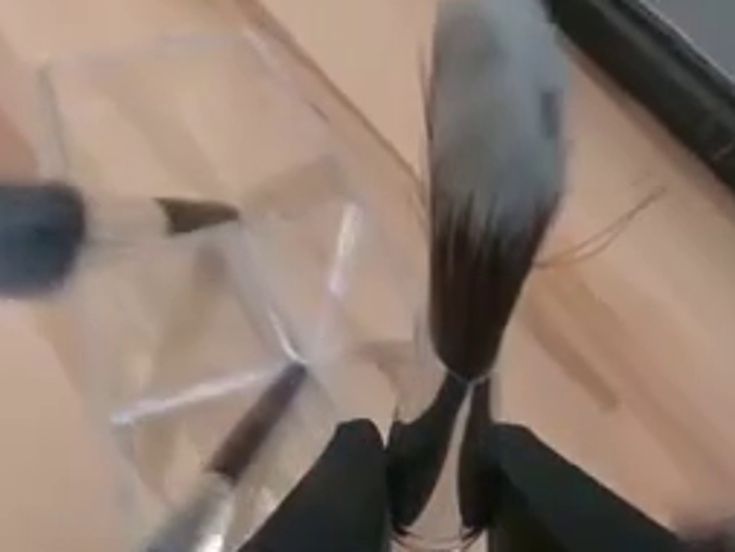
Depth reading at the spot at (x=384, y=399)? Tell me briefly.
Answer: Roughly 274 mm from the viewpoint.
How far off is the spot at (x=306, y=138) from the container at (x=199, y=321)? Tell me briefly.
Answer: That's roughly 80 mm.
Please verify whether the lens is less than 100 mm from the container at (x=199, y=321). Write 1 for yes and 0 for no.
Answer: 0
